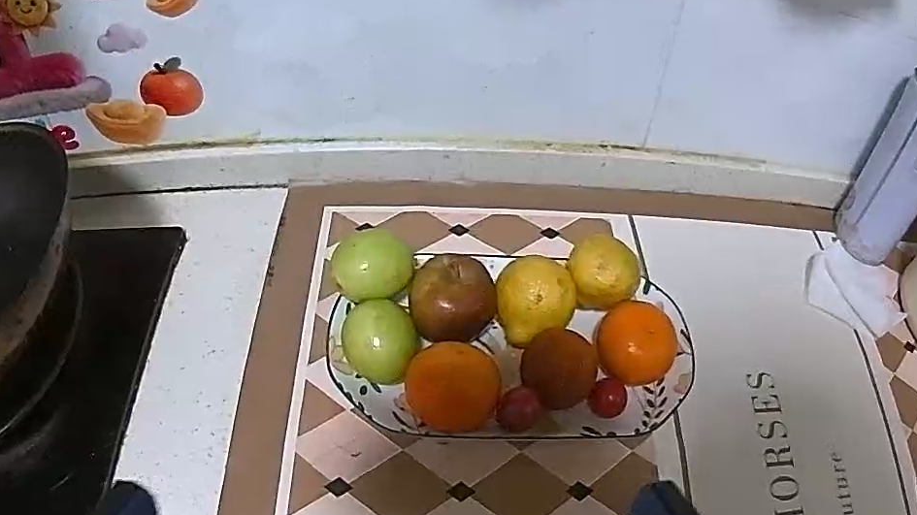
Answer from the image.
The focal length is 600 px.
- required jaw opening for the yellow fruit seen at (534, 291): 6 centimetres.
- camera-to-yellow fruit seen at (534, 291) distance: 41 centimetres.
- the brown fruit seen at (453, 287) z distance from camera: 42 centimetres.
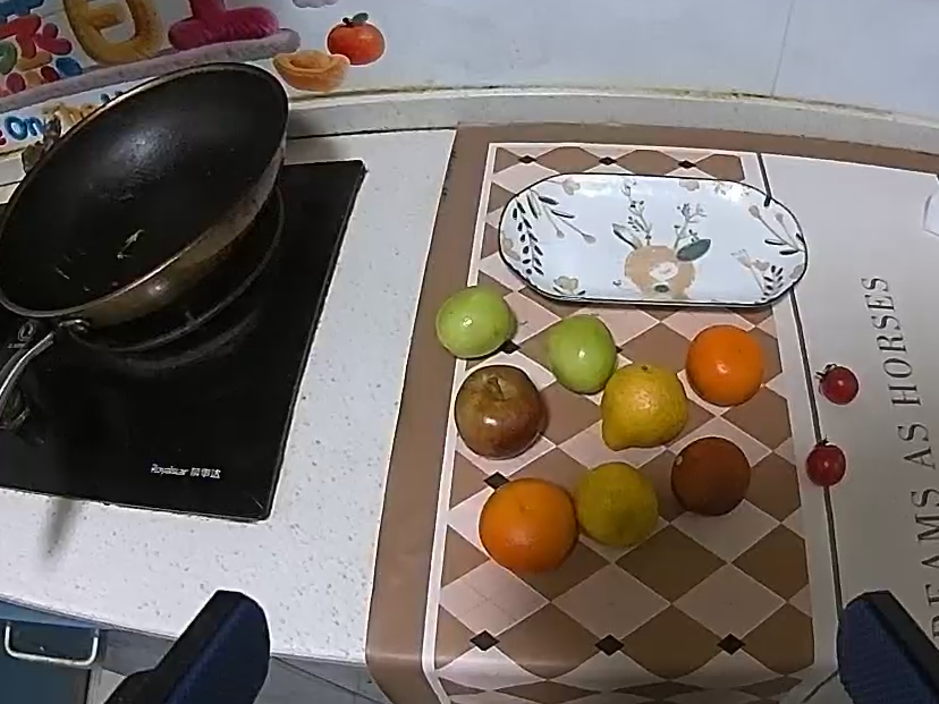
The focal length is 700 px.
- required jaw opening for the brownish apple seen at (497, 403): 6 centimetres.
- camera-to-brownish apple seen at (497, 403) distance: 49 centimetres.
- the oval plate seen at (585, 238) z distance from camera: 63 centimetres.
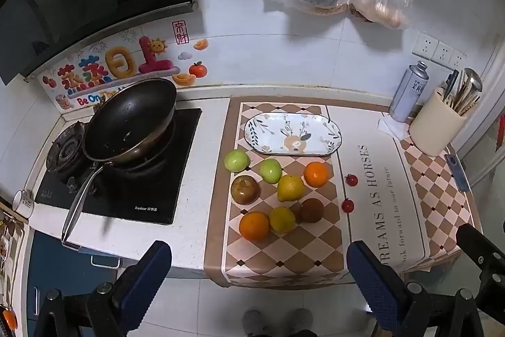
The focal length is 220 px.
- camera-to-orange seen at (253, 225) distance: 43 centimetres.
- the lemon seen at (282, 219) z distance from camera: 44 centimetres.
